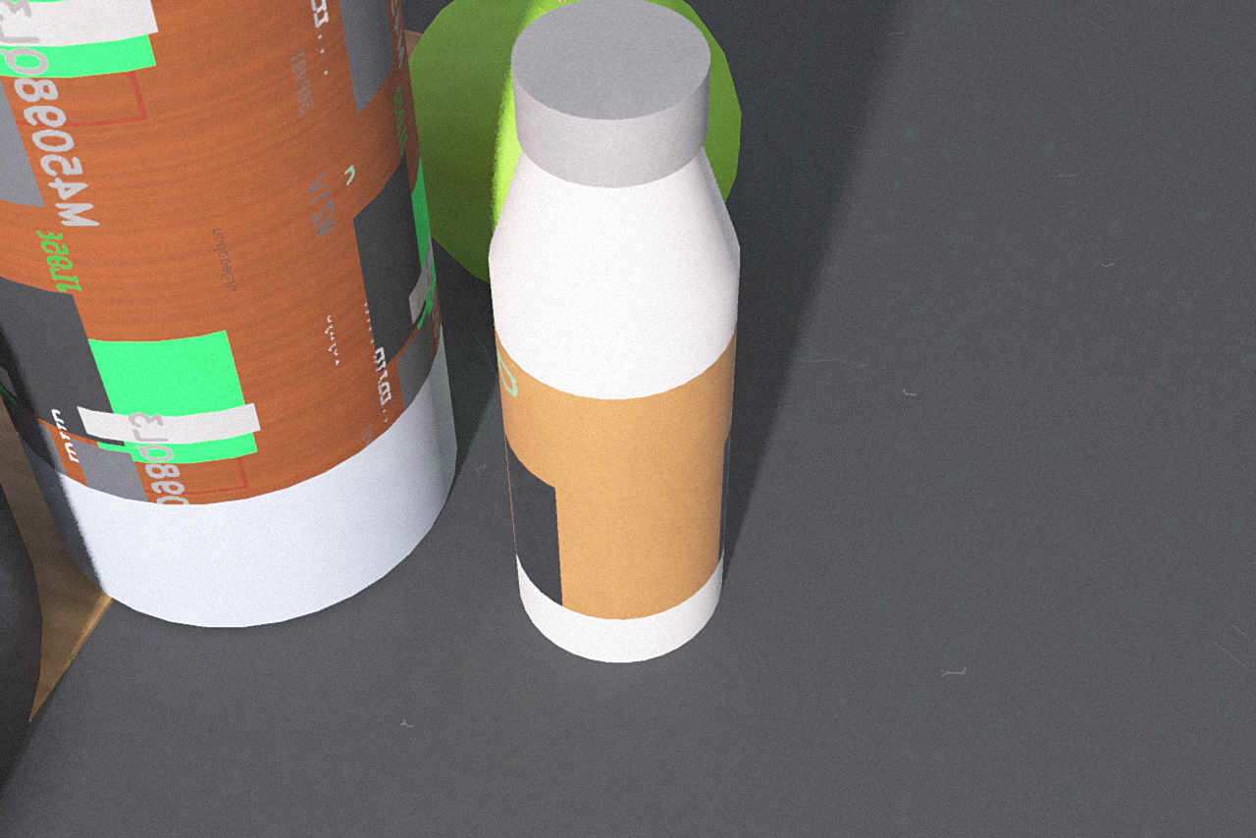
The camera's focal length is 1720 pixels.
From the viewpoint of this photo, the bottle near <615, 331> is 10.8 inches away.
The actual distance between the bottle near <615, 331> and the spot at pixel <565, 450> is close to 1.3 inches.
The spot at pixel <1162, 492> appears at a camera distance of 14.7 inches.
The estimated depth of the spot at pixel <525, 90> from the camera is 10.0 inches.
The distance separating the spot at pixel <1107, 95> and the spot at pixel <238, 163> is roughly 10.9 inches.
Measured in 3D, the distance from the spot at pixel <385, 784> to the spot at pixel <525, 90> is 5.6 inches.
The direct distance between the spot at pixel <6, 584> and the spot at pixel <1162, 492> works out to 9.4 inches.
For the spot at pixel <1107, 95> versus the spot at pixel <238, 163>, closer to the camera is the spot at pixel <238, 163>.
